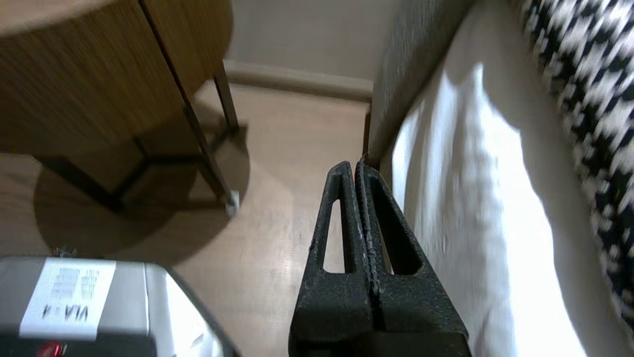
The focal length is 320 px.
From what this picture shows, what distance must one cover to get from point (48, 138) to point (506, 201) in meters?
0.446

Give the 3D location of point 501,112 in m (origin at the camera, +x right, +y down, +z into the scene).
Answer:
(0.167, -0.062, 0.288)

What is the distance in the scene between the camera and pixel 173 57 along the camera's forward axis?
1.161ft

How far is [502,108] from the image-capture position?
0.288 m

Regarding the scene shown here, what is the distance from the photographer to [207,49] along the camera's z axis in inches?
15.97

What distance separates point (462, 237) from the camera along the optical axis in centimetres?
31.4

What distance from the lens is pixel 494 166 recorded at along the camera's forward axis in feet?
0.925

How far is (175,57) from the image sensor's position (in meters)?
0.355

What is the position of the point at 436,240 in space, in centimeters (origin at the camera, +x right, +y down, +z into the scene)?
(13.6, 7.0, 36.7)

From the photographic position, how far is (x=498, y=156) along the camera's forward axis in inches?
11.06

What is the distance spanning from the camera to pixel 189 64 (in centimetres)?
38.4

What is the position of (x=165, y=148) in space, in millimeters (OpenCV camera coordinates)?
(-449, -94, 929)

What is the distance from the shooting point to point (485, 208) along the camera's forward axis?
0.283m

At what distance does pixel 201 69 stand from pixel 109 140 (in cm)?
14.0

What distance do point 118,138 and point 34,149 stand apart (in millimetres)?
78
